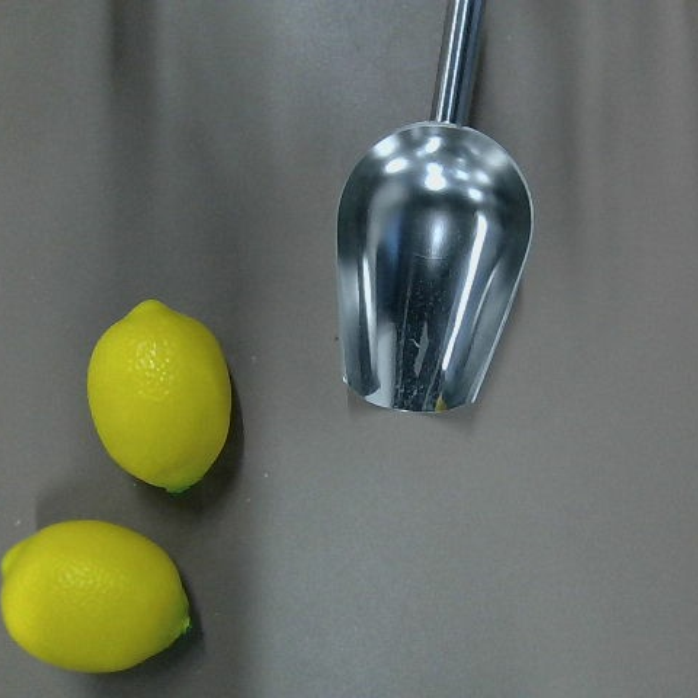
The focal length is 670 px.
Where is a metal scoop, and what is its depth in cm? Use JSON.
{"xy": [435, 217], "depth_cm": 33.6}
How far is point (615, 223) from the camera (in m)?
0.38
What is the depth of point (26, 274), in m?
0.36
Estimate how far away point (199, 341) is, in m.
0.33
